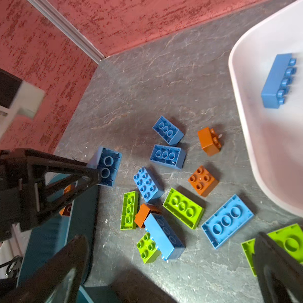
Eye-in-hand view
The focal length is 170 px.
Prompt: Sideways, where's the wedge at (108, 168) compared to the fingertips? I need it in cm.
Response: 8.2 cm to the left

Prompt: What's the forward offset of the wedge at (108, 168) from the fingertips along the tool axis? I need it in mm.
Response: approx. 142 mm

